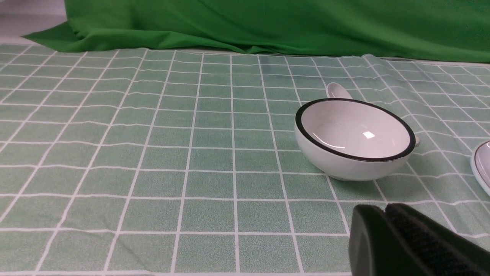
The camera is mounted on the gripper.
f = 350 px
Question: I'm wondering whether the deeper white black-rimmed bowl is less wide than 2.1 inches.
Answer: No

Question: How far into the scene is the deeper white black-rimmed bowl, counting from the camera?
Answer: 14.6 inches

